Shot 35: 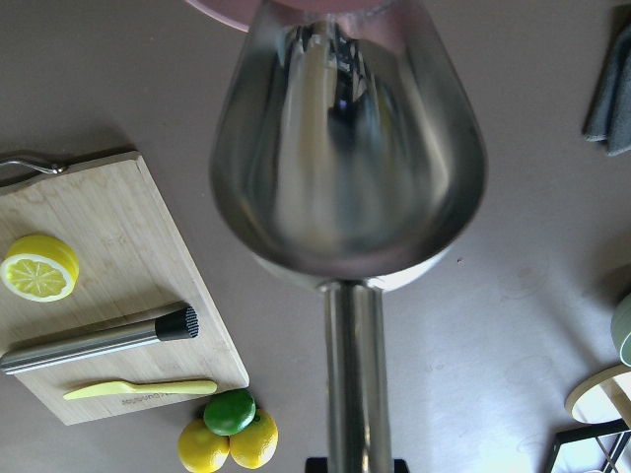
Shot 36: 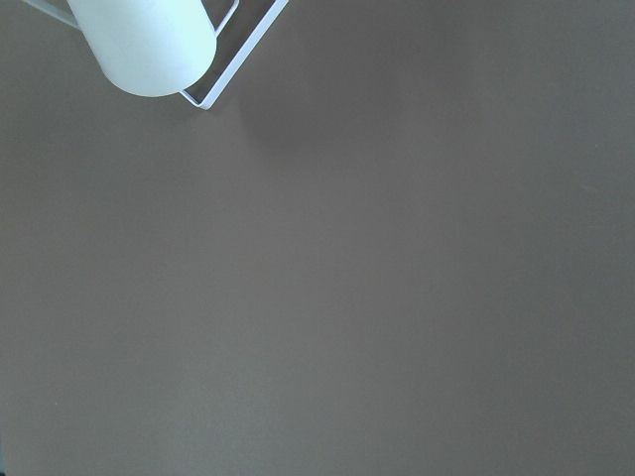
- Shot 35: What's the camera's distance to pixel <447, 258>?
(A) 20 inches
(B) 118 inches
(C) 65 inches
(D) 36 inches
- A
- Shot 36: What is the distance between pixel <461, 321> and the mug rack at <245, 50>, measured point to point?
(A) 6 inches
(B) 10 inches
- B
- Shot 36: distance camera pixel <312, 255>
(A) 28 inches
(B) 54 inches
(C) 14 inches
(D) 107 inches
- C
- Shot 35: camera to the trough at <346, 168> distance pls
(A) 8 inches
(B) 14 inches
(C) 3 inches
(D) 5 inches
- D
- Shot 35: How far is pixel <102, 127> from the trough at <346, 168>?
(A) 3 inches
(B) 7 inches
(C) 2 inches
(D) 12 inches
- D
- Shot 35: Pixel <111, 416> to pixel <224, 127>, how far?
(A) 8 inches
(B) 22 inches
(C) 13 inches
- B
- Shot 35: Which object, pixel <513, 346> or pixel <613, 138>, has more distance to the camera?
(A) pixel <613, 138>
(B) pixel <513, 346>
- B
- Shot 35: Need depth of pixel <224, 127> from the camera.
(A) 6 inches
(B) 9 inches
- A
